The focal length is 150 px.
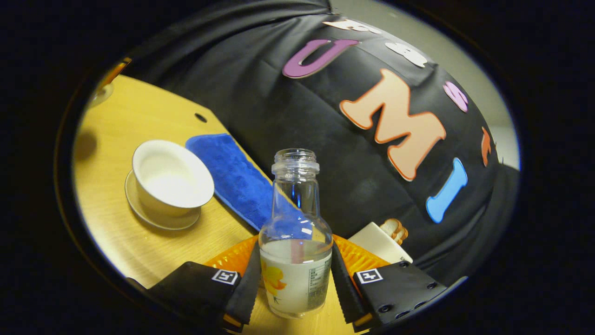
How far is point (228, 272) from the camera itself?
62 millimetres

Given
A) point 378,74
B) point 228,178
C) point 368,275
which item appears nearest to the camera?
point 368,275

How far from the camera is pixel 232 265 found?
7.6 centimetres

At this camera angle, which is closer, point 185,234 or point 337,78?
point 185,234

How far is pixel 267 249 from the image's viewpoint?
0.314ft

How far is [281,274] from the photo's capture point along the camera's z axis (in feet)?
0.278

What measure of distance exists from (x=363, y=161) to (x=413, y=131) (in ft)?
0.813

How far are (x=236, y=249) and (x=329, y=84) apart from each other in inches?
22.95

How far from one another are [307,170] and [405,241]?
63.8 cm

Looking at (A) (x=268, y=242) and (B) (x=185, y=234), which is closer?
(A) (x=268, y=242)

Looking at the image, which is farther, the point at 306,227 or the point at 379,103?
the point at 379,103

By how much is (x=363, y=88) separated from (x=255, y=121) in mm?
428

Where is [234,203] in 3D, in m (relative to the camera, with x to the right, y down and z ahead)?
(-0.118, 0.067, 0.248)

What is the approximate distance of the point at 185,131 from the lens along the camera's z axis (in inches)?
12.27

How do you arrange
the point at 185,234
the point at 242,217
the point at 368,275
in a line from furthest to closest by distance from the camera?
the point at 242,217 → the point at 185,234 → the point at 368,275

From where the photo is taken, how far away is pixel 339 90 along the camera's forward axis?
44.6 centimetres

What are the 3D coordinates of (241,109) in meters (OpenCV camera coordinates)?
(-0.219, -0.272, 0.498)

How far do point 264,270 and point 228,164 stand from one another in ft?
0.920

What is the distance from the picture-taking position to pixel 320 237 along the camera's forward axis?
0.322ft

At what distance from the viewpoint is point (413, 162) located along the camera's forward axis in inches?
16.34

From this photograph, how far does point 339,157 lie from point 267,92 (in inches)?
15.00

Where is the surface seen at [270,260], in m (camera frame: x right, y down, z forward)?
(-0.021, 0.076, 0.091)

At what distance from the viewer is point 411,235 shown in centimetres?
42.2
